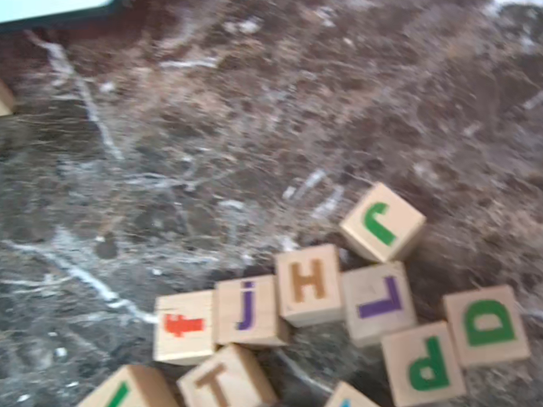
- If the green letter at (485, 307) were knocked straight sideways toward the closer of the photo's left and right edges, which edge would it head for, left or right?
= right
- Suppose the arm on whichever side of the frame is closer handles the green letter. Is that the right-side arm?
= yes
